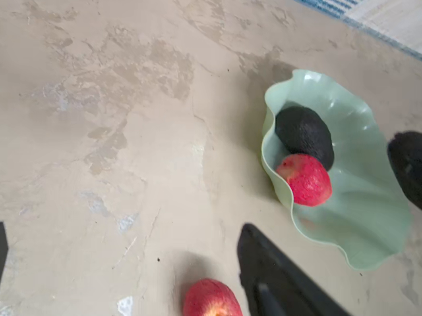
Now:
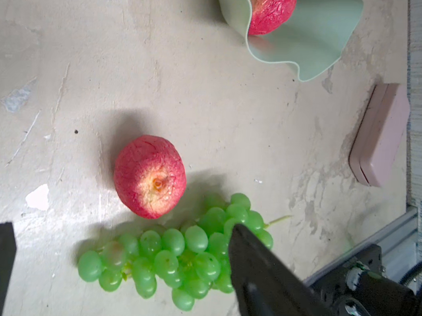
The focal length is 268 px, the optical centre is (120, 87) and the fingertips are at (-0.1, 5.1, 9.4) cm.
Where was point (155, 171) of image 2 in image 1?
[218, 306]
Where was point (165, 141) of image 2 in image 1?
[226, 286]
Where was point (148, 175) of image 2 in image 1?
[212, 309]
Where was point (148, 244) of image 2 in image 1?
out of view
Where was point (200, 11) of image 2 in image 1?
[258, 188]
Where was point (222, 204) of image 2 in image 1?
out of view
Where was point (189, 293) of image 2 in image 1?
out of view
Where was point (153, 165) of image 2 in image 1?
[217, 301]
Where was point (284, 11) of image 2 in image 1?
[319, 188]
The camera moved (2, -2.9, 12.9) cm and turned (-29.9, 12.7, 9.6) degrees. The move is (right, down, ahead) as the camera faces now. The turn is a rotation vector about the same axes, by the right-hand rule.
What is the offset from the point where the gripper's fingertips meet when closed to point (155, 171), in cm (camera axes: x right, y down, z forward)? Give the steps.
Match in image 1: (218, 306)
Lens distortion: small, but non-square pixels can throw off triangulation
Estimated depth ≈ 18.7 cm
Right of the camera ≈ 2.4 cm
Down from the camera ≈ 5.5 cm
From the fingertips = (right, down, depth) − fingertips = (2.4, 5.5, 18.7) − (-0.1, 5.1, 9.4) = (2.5, 0.4, 9.3) cm
Would closing now pinch that exact spot? no
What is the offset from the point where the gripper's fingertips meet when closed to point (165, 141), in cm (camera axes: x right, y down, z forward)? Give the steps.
Match in image 1: (226, 286)
Lens distortion: small, but non-square pixels can throw off triangulation
Estimated depth ≈ 20.7 cm
Right of the camera ≈ 3.5 cm
Down from the camera ≈ 3.9 cm
From the fingertips = (right, down, depth) − fingertips = (3.5, 3.9, 20.7) − (-0.1, 5.1, 9.4) = (3.6, -1.2, 11.3) cm
Would closing now pinch that exact spot? no
